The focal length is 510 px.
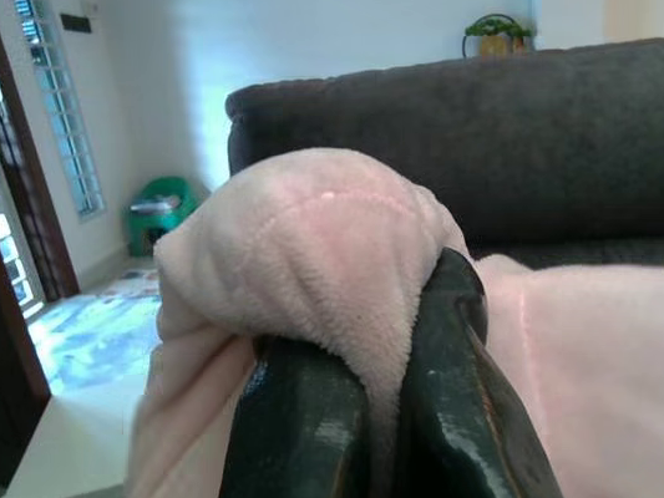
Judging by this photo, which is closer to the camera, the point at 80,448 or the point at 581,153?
the point at 581,153

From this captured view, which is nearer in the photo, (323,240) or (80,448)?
(323,240)

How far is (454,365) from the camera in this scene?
5.8 cm

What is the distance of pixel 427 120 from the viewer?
0.551 metres

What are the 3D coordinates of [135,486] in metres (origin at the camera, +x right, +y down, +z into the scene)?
(-0.043, 0.052, 0.109)

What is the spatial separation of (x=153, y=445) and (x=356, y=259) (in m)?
0.078

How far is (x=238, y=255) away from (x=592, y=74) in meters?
0.584

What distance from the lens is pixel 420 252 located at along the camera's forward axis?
0.071 meters

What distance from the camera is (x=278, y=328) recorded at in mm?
63

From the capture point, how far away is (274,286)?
0.061 meters

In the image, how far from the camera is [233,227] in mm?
67

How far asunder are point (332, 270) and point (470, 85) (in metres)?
0.543

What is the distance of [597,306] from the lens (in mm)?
103

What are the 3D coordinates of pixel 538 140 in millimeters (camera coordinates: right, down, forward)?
(220, -117, 536)

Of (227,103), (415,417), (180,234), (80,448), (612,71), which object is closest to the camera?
(415,417)

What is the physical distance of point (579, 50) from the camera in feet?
1.819

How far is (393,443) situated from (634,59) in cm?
61.1

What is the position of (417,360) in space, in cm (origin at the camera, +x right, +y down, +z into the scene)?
(1.0, 1.3, 6.0)

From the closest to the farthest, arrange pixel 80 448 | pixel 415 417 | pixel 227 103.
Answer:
1. pixel 415 417
2. pixel 227 103
3. pixel 80 448

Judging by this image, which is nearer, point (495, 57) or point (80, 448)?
point (495, 57)

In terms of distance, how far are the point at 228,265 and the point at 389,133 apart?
1.690 feet

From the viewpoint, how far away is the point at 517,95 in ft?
1.773
